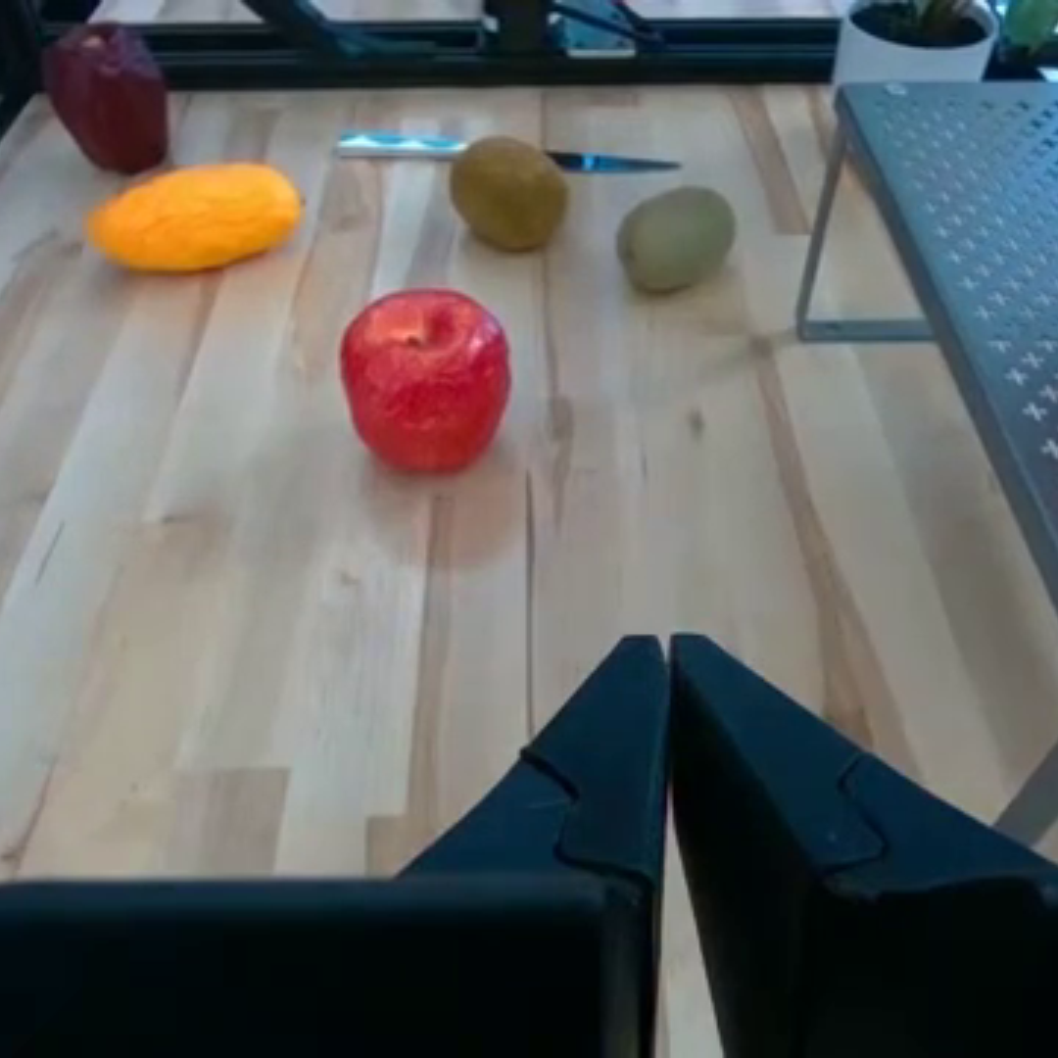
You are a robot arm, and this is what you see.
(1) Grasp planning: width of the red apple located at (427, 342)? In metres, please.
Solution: approx. 0.071 m
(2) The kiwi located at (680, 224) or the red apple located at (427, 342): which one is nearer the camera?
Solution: the red apple
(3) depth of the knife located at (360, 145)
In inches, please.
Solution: approx. 25.3 in
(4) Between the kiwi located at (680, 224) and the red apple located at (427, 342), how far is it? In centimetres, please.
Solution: approx. 18.4 cm
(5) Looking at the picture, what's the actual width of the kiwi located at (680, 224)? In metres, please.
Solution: approx. 0.069 m
